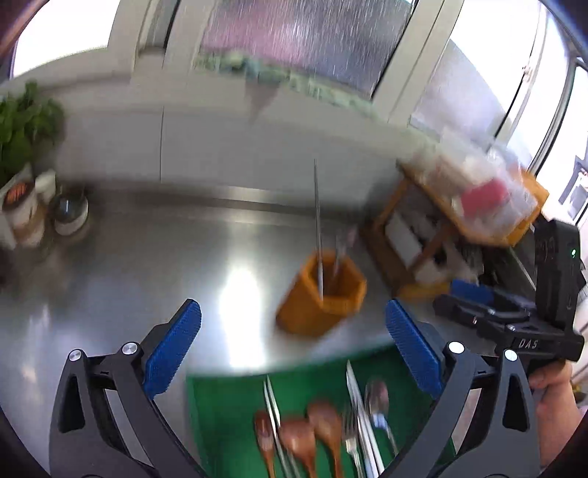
A string stretched from the spot at pixel x=305, y=419 to the spot at pixel x=456, y=175 would measure 47cm.
A string stretched from the spot at pixel x=390, y=377 to the spot at pixel x=244, y=368 would measure 21cm.
A string stretched from the spot at pixel x=313, y=322 to the spot at pixel x=399, y=396 would measure 19cm.
Between the spot at pixel x=390, y=377 and the spot at pixel x=305, y=419, the more distant from the lens is the spot at pixel x=390, y=377.
Between the spot at pixel x=344, y=107 and the spot at pixel x=399, y=396, the one closer to the camera is the spot at pixel x=399, y=396.
Of the two, the spot at pixel x=313, y=322 and the spot at pixel x=456, y=175, the farther is the spot at pixel x=456, y=175.
From where the picture was taken, the spot at pixel x=244, y=368 is about 24cm away.
